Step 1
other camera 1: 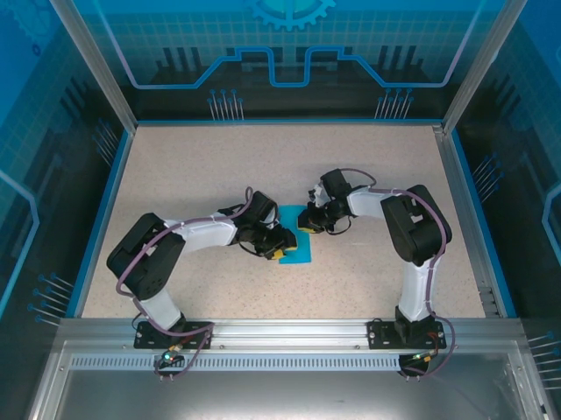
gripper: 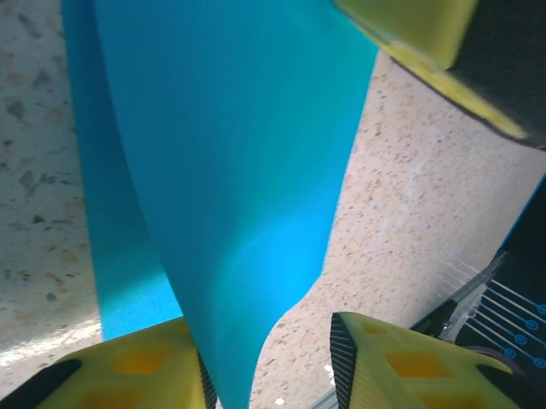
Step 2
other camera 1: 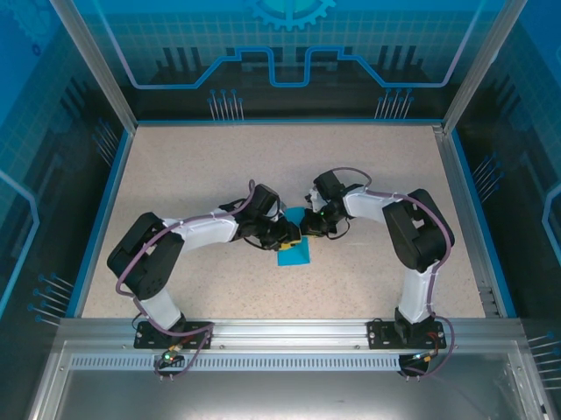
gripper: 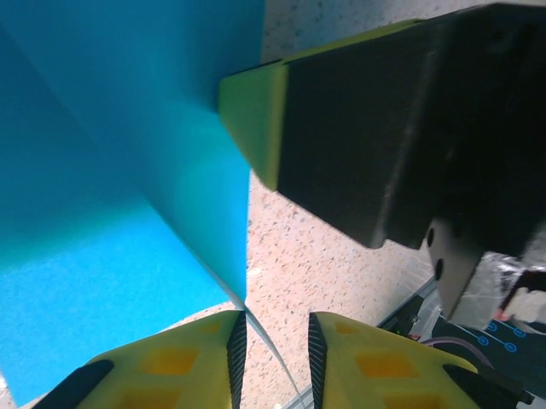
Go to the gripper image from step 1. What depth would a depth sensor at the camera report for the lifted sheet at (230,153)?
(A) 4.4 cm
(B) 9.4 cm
(B) 9.4 cm
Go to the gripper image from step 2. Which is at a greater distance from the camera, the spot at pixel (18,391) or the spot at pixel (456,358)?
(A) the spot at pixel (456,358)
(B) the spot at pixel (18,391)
(B) the spot at pixel (18,391)
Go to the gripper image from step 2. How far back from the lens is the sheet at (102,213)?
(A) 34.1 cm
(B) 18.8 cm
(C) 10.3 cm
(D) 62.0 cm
(C) 10.3 cm
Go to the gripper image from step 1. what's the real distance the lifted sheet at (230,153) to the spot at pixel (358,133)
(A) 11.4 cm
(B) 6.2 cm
(B) 6.2 cm
